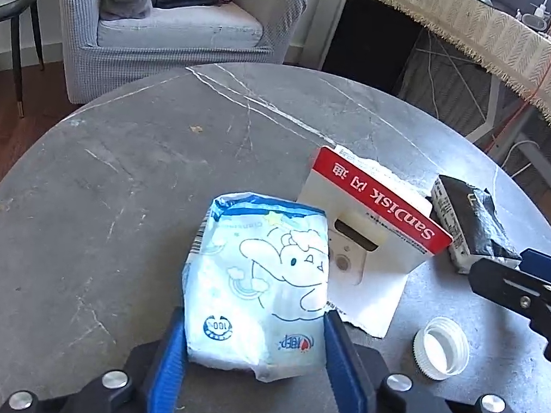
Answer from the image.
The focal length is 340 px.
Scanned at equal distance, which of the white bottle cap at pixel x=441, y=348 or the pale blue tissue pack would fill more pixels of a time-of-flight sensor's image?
the pale blue tissue pack
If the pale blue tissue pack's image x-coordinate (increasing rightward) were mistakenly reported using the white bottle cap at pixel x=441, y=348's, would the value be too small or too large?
too large
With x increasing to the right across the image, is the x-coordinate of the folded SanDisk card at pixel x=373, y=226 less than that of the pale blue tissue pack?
no
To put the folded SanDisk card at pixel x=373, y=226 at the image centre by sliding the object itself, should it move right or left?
left
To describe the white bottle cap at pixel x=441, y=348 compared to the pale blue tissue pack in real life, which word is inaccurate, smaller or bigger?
bigger
